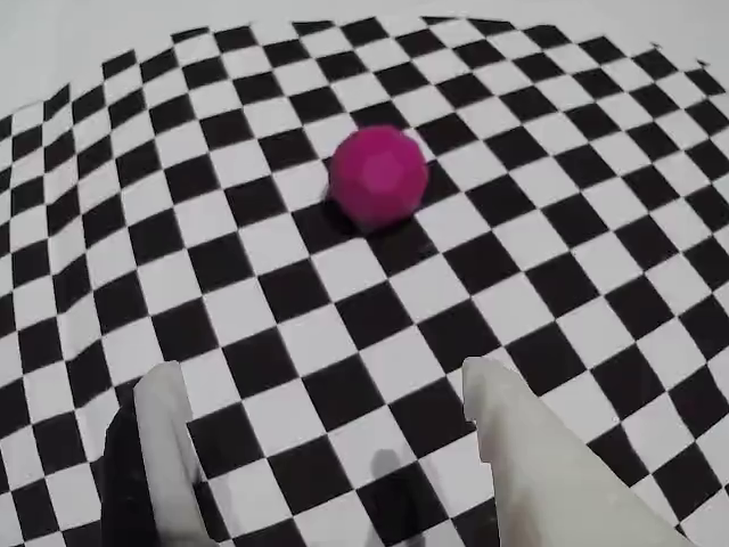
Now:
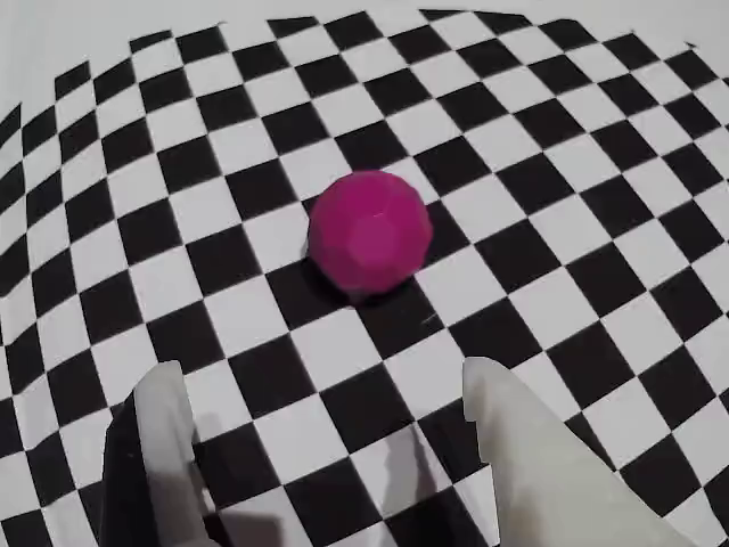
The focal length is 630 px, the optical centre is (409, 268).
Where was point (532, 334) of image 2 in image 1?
[512, 259]
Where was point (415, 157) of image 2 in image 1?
[416, 128]
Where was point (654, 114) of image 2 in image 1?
[619, 99]
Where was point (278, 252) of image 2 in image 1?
[301, 196]
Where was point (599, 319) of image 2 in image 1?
[569, 250]
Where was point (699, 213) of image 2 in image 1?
[658, 175]
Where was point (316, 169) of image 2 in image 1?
[333, 136]
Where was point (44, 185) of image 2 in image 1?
[95, 146]
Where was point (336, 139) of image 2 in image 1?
[351, 114]
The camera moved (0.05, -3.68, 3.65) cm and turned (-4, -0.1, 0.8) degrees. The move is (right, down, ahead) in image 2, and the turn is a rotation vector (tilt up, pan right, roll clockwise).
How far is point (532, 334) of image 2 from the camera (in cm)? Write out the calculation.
In image 1: (512, 259)
Lens distortion: small
Without the rotation = (512, 259) rotated by (4, 0.1, -0.8) degrees = (513, 213)
Shift in y = 213 - 334 = -121 px
Pixels from centre = 213 - 268 = -55 px
Depth = (focal length · move down - pixels from centre · move ahead) / shift = (630 · (-3.68) - (-55) · 3.65) / (-121) = (-2318.4 - (-200.75)) / (-121) = -2117.65 / (-121) = 17.5 cm
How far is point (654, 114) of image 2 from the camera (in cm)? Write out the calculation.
In image 1: (619, 99)
Lens distortion: too large to triangulate
Depth by eye ≈ 21.5 cm
